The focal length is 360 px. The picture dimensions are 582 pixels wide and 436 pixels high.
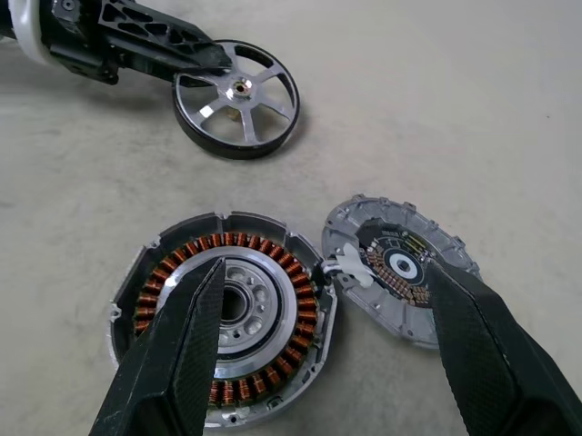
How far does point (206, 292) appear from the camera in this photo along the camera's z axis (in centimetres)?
8.5

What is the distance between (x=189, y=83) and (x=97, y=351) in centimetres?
16.3

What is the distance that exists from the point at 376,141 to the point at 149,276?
18.1 cm

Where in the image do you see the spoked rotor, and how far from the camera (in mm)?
[236, 101], 234 mm

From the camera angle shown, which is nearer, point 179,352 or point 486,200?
point 179,352

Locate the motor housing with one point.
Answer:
[224, 318]

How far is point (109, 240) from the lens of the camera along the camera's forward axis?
0.609ft

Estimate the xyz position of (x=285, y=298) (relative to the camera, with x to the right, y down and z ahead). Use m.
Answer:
(0.000, 0.034, 0.150)

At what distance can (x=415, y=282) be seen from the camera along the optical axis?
17.1cm

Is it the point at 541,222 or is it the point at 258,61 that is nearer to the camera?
the point at 541,222

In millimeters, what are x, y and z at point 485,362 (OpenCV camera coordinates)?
(40, 29, 71)

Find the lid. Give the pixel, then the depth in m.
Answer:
(400, 270), 0.173 m

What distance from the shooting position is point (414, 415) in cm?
14.6

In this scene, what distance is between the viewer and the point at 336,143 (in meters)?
0.251

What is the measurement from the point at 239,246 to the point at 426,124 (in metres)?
0.189

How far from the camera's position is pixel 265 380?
0.442ft

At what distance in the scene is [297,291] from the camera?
0.153 meters

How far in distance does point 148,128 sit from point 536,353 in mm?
240

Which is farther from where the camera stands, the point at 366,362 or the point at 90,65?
the point at 90,65

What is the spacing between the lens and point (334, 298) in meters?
0.151
